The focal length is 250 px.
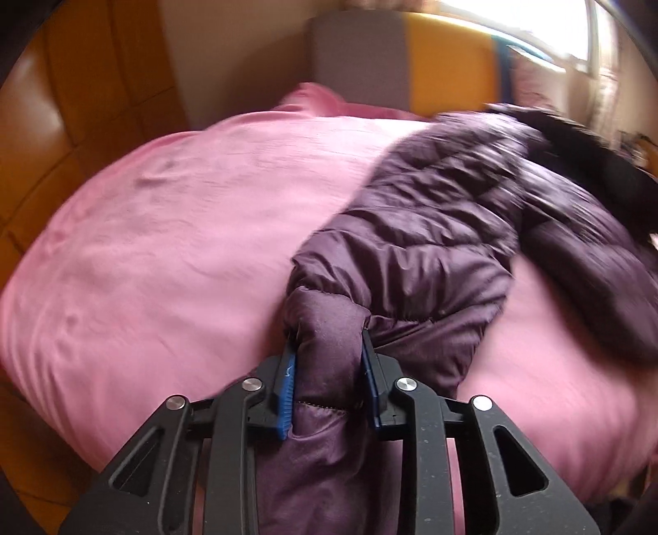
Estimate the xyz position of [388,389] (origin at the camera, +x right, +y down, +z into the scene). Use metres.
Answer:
(0.019, 0.037, 0.075)

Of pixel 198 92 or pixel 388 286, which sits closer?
pixel 388 286

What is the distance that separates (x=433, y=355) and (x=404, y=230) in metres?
0.076

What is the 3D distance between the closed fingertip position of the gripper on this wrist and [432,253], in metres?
0.075

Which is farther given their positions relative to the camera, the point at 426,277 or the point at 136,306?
the point at 136,306

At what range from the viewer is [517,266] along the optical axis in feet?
0.476

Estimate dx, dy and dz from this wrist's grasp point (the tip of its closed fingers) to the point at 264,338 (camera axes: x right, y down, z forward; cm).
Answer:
(-3.8, 0.3, 1.3)

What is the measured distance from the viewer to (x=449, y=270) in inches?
4.92

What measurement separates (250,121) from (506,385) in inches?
21.70

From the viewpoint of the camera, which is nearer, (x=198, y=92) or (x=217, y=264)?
(x=217, y=264)

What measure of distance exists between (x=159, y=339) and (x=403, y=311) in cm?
16.1

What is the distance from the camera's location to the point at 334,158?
0.926 ft

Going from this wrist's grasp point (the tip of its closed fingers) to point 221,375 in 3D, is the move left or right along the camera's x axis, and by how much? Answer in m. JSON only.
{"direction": "left", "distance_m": 0.063}

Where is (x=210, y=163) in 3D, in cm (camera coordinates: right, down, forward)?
(-18.0, -16.9, 32.7)

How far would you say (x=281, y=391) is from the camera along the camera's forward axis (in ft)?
0.242

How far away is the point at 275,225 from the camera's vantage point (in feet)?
0.691

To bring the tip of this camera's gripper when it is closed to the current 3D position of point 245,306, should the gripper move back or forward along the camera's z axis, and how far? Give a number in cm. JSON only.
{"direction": "forward", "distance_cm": 3.0}

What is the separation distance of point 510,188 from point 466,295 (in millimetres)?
140

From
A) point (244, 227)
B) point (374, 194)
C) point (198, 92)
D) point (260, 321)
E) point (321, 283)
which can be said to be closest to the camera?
point (321, 283)

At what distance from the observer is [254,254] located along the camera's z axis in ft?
0.627

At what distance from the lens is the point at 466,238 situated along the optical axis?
148mm

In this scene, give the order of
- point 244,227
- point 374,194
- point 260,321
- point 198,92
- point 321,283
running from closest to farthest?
point 321,283 < point 260,321 < point 374,194 < point 244,227 < point 198,92

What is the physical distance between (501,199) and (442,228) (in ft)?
0.272

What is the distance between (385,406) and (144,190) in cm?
43.8

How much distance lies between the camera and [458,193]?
0.177 meters

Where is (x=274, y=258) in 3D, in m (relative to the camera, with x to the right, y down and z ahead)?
(-0.041, -0.012, 0.186)

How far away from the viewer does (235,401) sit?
0.065m
